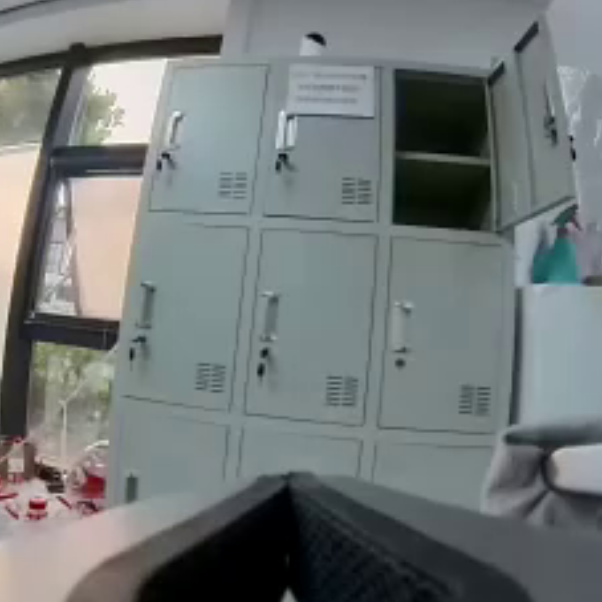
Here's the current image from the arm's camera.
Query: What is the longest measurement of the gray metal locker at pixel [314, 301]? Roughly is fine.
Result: Best guess, 42 centimetres.
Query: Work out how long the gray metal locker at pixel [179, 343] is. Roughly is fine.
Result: close to 42 centimetres
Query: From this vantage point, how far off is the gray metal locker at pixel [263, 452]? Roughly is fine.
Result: Close to 84 centimetres.
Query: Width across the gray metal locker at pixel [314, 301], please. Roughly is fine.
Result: The gray metal locker at pixel [314, 301]: about 26 centimetres.
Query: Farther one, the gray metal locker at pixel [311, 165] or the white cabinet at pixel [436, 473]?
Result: The gray metal locker.
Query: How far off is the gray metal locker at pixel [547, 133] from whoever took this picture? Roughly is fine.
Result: The gray metal locker at pixel [547, 133] sits about 68 centimetres away.
